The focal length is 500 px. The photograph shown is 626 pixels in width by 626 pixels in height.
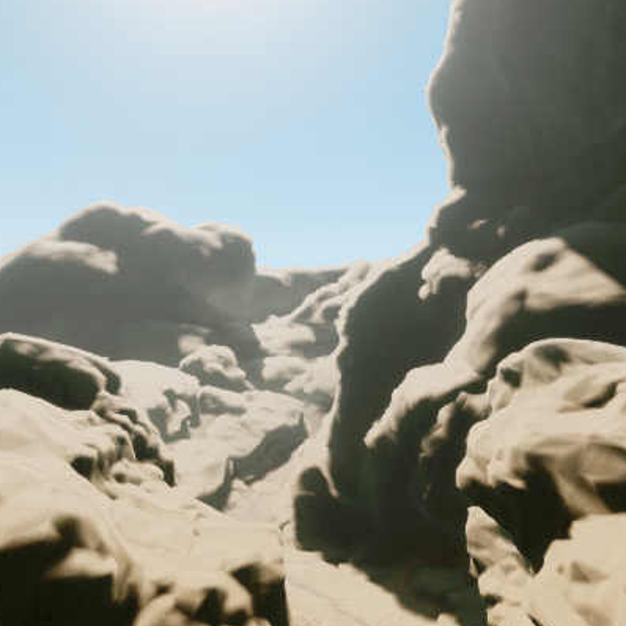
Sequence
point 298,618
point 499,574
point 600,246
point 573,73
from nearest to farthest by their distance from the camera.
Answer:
point 298,618, point 499,574, point 600,246, point 573,73

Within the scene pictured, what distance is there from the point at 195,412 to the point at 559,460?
47.9 meters

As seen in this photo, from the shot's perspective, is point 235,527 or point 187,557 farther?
point 235,527

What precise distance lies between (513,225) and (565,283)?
986cm

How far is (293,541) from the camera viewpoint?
37145 millimetres

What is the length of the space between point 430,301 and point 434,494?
43.8ft

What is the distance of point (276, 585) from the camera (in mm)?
10808

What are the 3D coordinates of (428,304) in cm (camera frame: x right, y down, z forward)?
(801, -59, 3371)

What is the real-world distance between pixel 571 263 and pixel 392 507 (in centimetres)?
1741

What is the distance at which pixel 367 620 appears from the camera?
79.1 ft

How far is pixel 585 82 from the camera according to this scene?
1235 inches

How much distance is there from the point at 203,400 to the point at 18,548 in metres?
53.3

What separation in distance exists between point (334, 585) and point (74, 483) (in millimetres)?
24174

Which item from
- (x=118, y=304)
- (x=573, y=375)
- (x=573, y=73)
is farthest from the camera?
(x=118, y=304)

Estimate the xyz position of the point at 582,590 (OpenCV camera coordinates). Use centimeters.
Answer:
(494, 506, 885)

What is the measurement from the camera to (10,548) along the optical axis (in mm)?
6738

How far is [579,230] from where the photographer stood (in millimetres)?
24675

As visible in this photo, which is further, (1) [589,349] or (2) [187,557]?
(1) [589,349]

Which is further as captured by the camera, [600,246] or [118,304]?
[118,304]

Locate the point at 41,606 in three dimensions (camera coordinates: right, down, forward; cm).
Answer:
(-338, 370, 671)

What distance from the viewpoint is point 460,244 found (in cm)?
3427

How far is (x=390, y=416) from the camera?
29083 millimetres

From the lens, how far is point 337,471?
38.2 m
